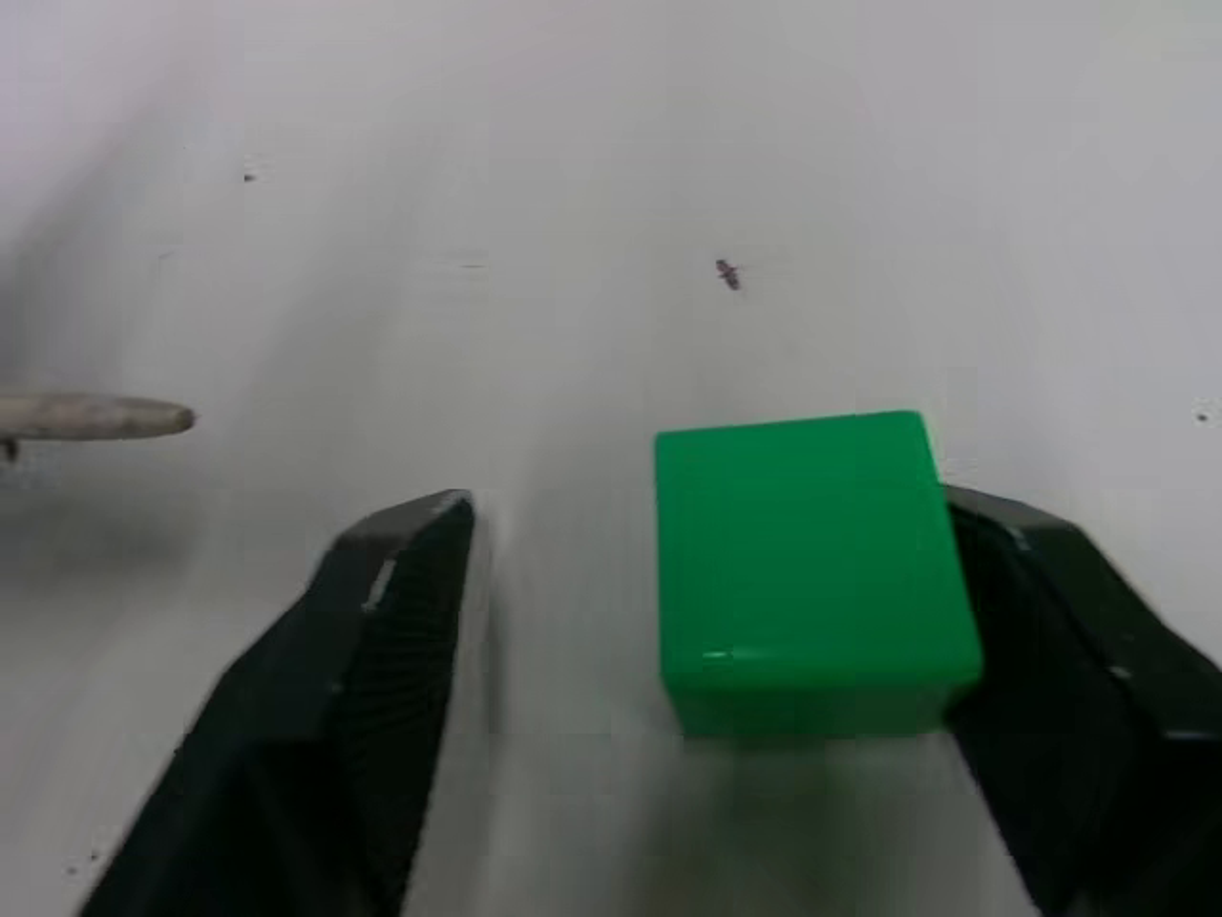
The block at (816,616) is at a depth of 2.8 in.
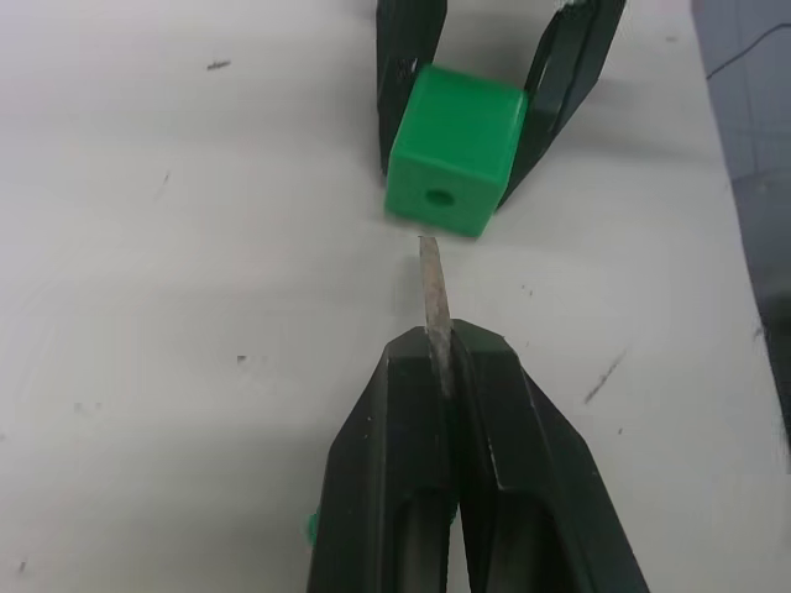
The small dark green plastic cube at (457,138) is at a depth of 4.8 in.
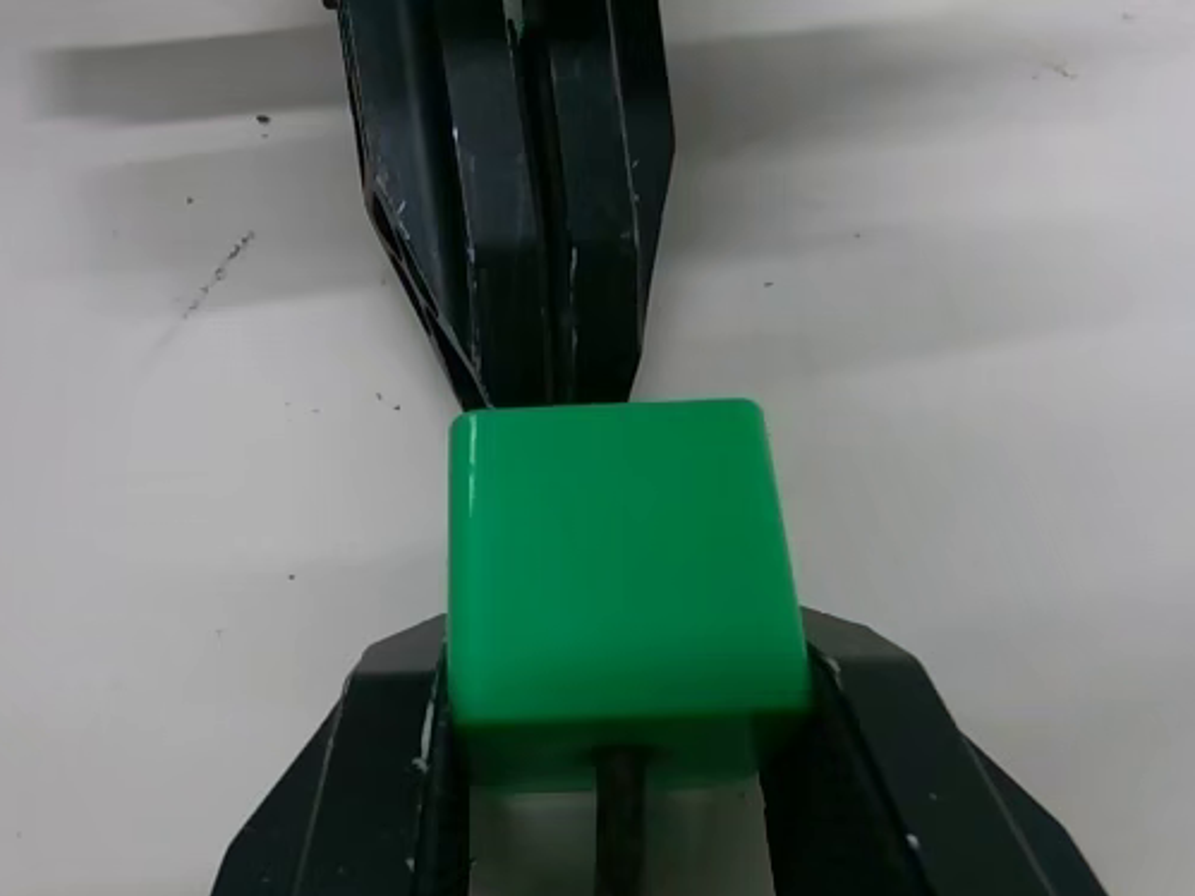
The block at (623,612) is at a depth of 2.9 in.
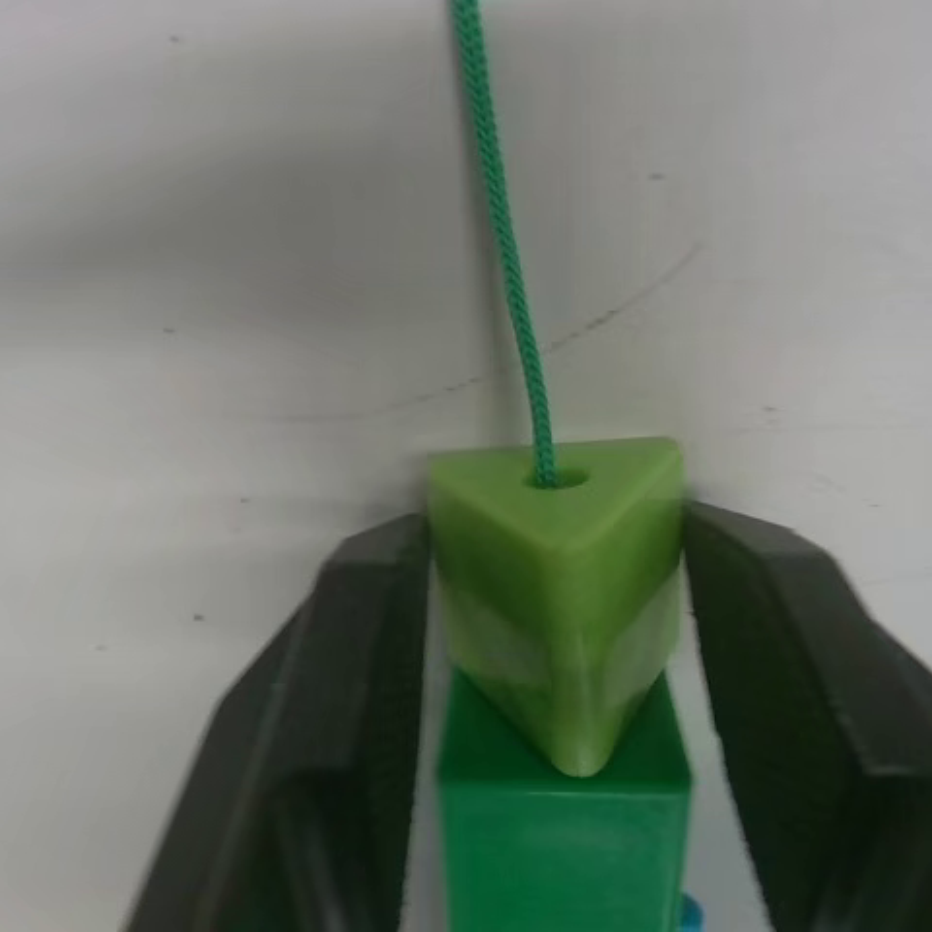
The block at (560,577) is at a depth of 3.0 in.
